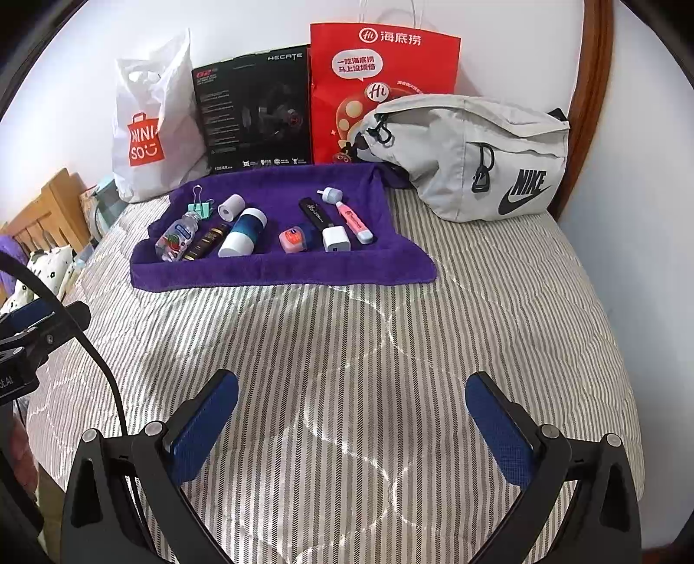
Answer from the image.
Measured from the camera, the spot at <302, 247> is 12 in away.
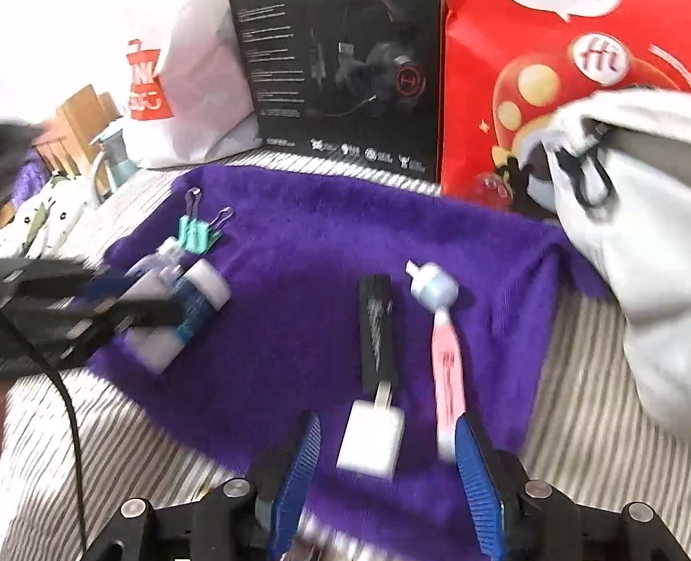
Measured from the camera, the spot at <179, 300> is 7 in away.
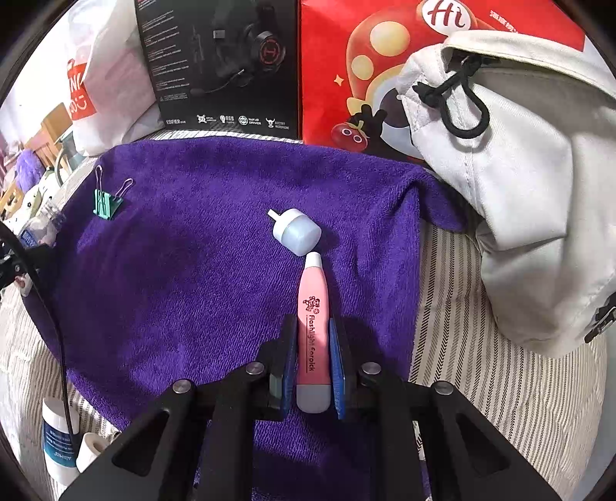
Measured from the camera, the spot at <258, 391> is 3 in away.
